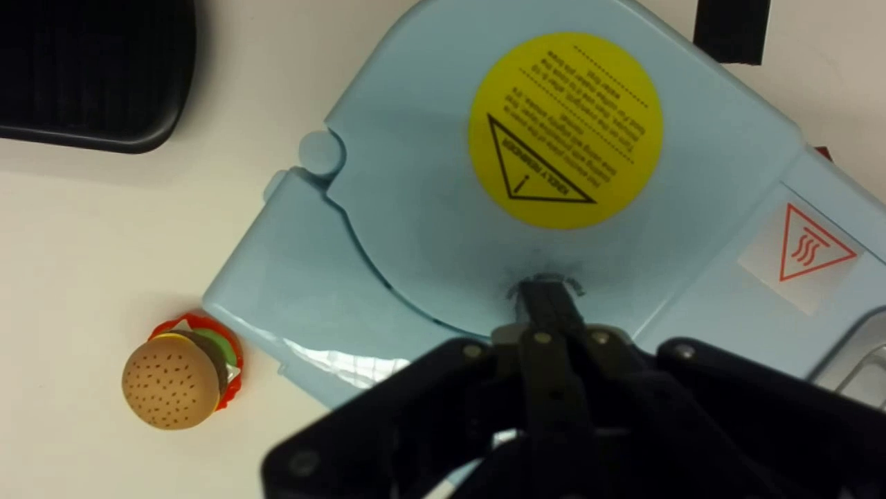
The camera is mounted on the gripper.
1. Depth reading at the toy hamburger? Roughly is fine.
roughly 0.36 m
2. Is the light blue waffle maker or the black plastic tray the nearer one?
the light blue waffle maker
